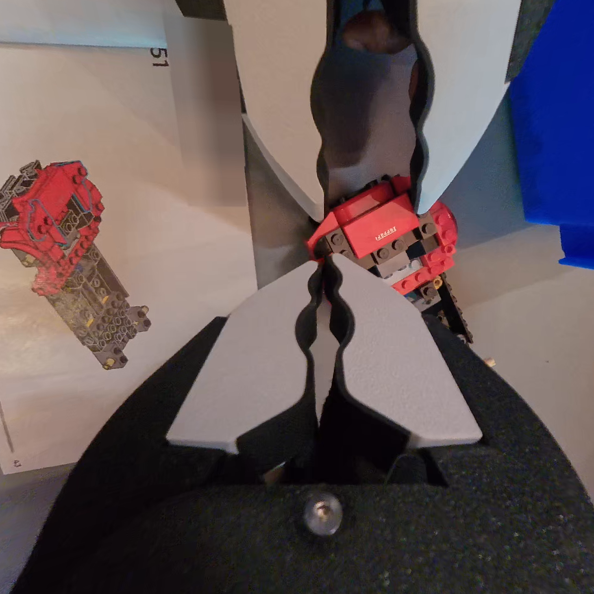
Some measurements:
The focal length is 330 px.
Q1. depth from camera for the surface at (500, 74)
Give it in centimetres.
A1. about 8.6 centimeters

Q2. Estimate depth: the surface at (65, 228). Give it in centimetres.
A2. about 15.1 centimeters

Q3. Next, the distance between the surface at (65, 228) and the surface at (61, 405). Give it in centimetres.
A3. about 8.5 centimeters

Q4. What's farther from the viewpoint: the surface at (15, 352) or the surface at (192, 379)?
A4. the surface at (15, 352)

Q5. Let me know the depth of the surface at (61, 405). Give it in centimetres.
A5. about 17.1 centimeters

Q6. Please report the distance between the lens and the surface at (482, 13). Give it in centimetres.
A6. about 7.7 centimeters

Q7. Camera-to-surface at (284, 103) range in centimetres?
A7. about 10.0 centimeters

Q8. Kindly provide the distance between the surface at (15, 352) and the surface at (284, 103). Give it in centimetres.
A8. about 16.0 centimeters

